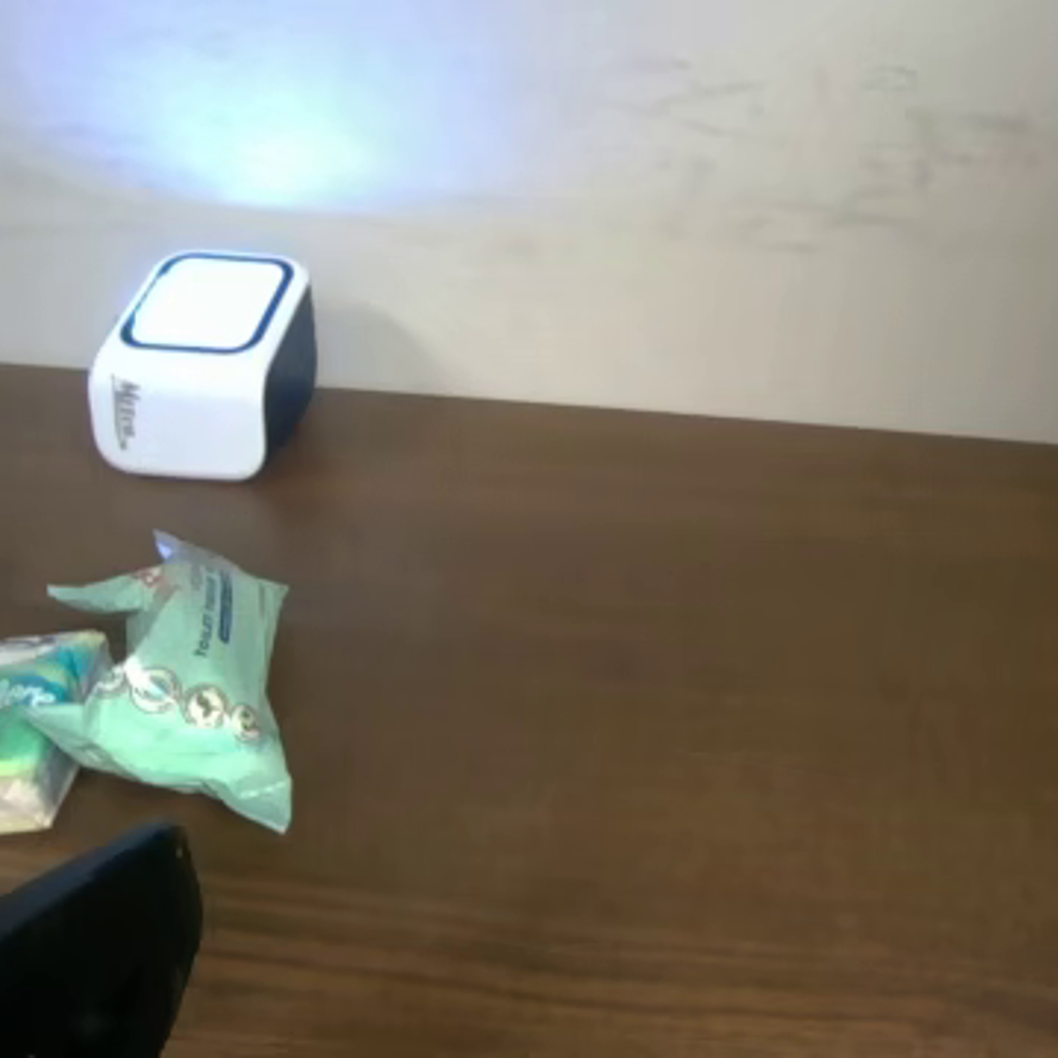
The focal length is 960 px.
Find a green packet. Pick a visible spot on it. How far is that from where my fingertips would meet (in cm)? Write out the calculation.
Where the fingertips would meet: pixel (659, 875), depth ≈ 9.5 cm
Green packet: pixel (171, 730), depth ≈ 29.7 cm
Ahead = object depth - fingertip depth = 29.7 - 9.5 = 20.2 cm
Right of the fingertips ≈ -15.3 cm
Down from the fingertips ≈ 2.9 cm
Total distance = √(ahead² + right² + down²) = √(20.2² + (-15.3)² + 2.9²) = 25.5 cm
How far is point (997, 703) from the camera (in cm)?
39.1
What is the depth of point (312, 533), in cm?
46.7
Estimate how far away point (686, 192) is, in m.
0.562
